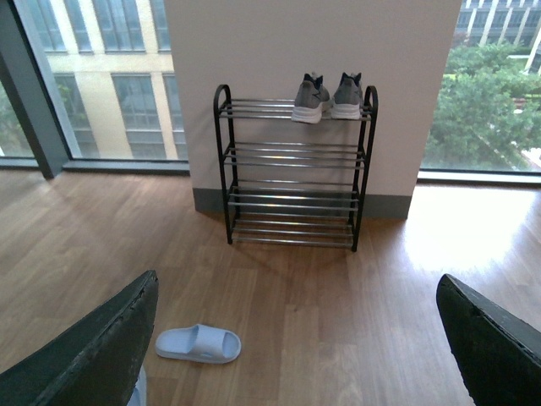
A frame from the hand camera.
depth at the slide:
83 centimetres.
the slide end-to-end length:
22 centimetres.
